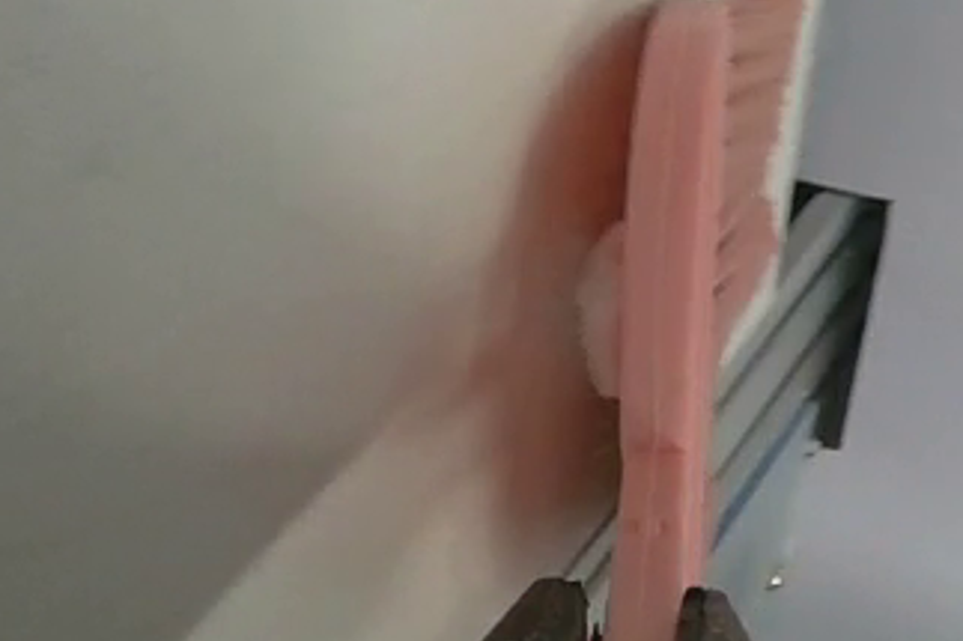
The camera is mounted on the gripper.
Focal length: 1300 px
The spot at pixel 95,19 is 0 mm above the table.
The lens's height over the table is 71 mm.
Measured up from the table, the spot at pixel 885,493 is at 20 mm.
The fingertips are 32 mm off the table.
